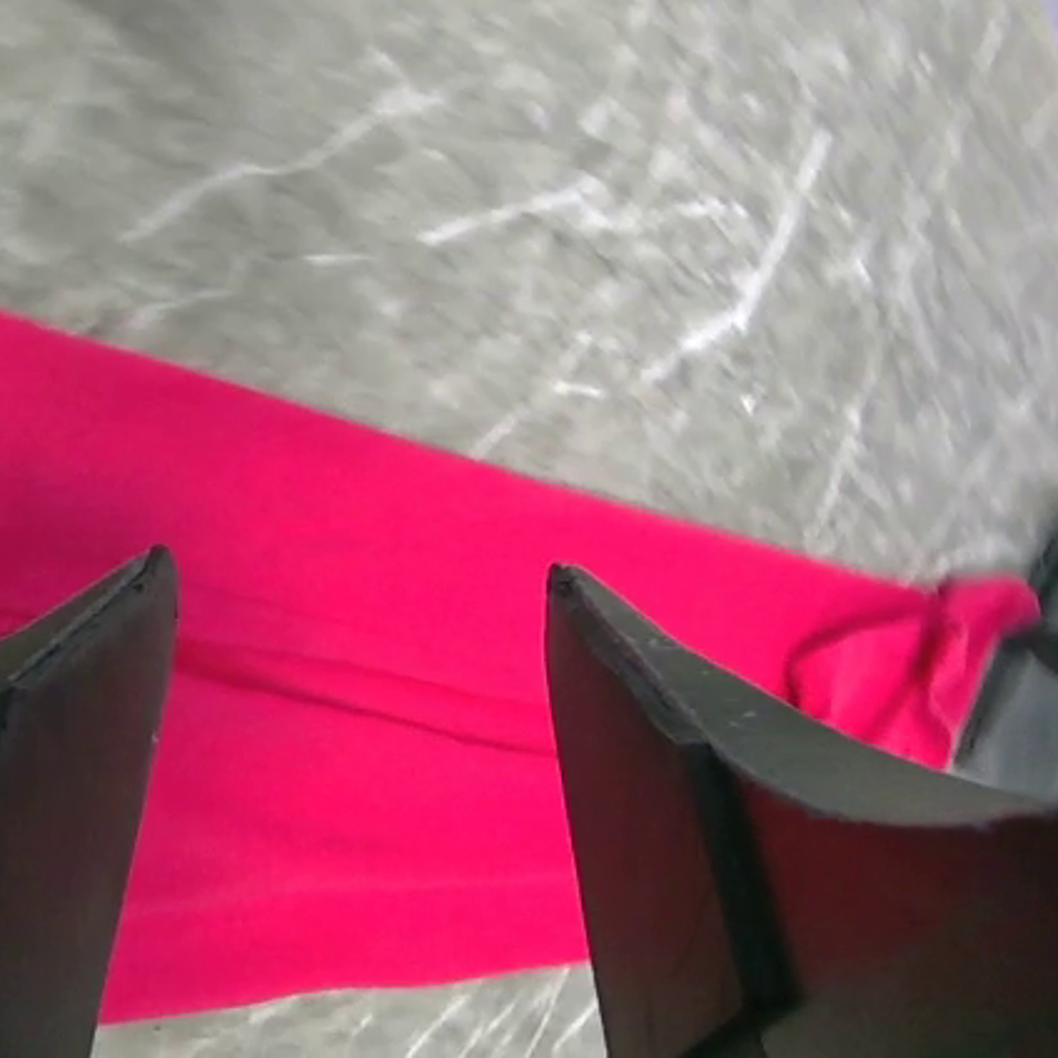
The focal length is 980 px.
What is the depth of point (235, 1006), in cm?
35.4
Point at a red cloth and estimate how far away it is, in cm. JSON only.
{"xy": [355, 827], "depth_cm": 36.3}
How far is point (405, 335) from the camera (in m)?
0.34
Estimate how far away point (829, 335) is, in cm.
47.5
